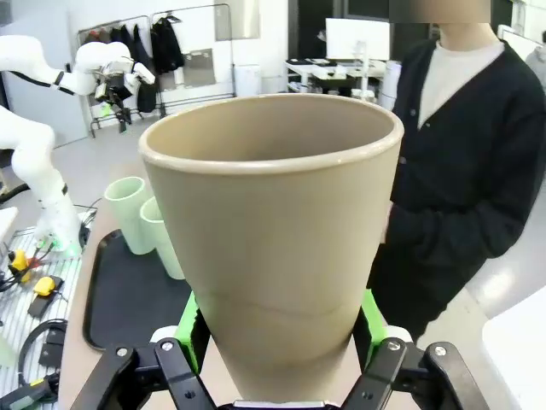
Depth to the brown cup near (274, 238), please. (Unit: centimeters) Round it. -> 7
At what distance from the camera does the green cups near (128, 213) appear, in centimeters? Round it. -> 57
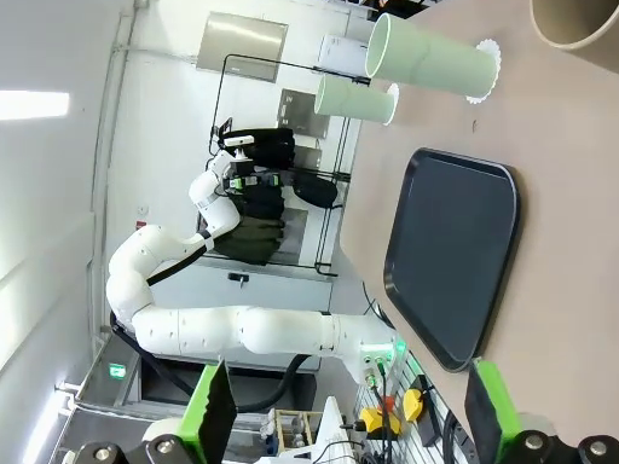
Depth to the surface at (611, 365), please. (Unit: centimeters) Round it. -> 28
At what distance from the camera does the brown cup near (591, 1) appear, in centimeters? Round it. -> 21
